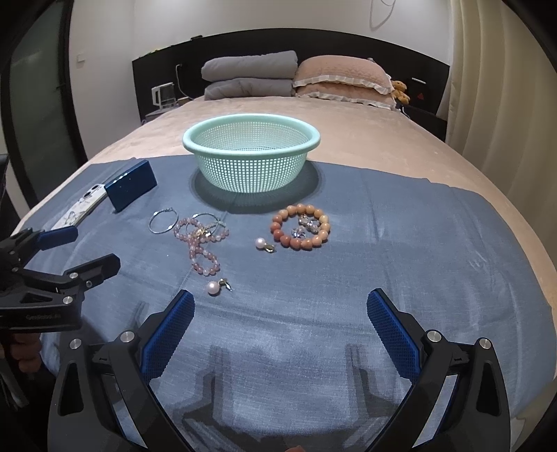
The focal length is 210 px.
Which is closer: point (140, 265), point (396, 146)?

Point (140, 265)

Find the depth of point (411, 111). Give it in cm.

118.3 cm

Find the depth of point (213, 85). Give it in cm.

114.3 cm

What's the camera's distance to point (426, 317) (cm)?

15.6 cm

Where along the depth axis is point (259, 353), counting from the camera (cm)?

14.5 cm

For this image, determine the depth of point (135, 129). Give it in cm.

167.4 cm

Length of the straight line joining point (135, 129) and point (259, 353) (cm)?

241.0 cm

